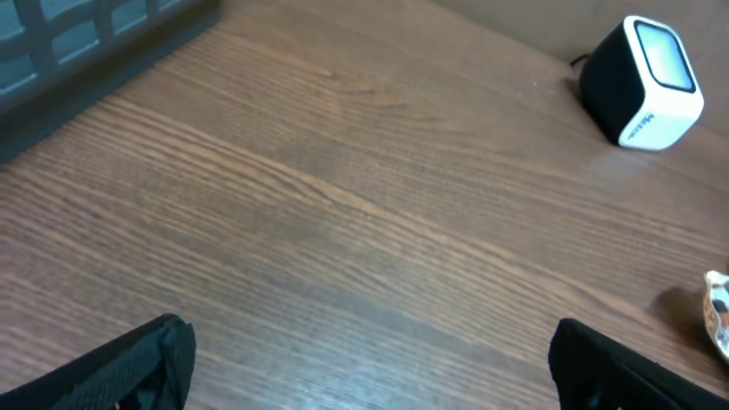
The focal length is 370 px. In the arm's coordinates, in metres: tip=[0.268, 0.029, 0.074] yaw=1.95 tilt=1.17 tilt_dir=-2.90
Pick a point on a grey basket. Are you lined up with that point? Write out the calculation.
Grey basket: pixel (80, 44)
Where the gripper would land if lowered straight down: (301, 405)
Error right in the image ≈ -0.133 m
Error up in the image ≈ 0.138 m
Image right, in the arm's axes = (cos(yaw), sin(yaw)) = (cos(1.95), sin(1.95)) = (-0.370, 0.929)
Image up, in the arm's axes = (-sin(yaw), cos(yaw)) = (-0.929, -0.370)
Move = error right × image right + error up × image up = -0.133 × (-0.370, 0.929) + 0.138 × (-0.929, -0.370) = (-0.079, -0.175) m
Goal = tip + move = (0.268, 0.029) + (-0.079, -0.175) = (0.189, -0.146) m
Length of the move = √((-0.079)² + (-0.175)²) = 0.192 m
Lined up (within 0.02 m)? 0.192 ≥ 0.02, so no
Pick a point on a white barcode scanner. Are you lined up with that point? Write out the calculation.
White barcode scanner: pixel (639, 84)
Where the gripper would land if lowered straight down: (301, 405)
Error right in the image ≈ 0.296 m
Error up in the image ≈ 0.295 m
Image right, in the arm's axes = (cos(yaw), sin(yaw)) = (cos(1.95), sin(1.95)) = (-0.370, 0.929)
Image up, in the arm's axes = (-sin(yaw), cos(yaw)) = (-0.929, -0.370)
Move = error right × image right + error up × image up = 0.296 × (-0.370, 0.929) + 0.295 × (-0.929, -0.370) = (-0.384, 0.166) m
Goal = tip + move = (0.268, 0.029) + (-0.384, 0.166) = (-0.116, 0.195) m
Length of the move = √((-0.384)² + 0.166²) = 0.418 m
Lined up (within 0.02 m)? 0.418 ≥ 0.02, so no
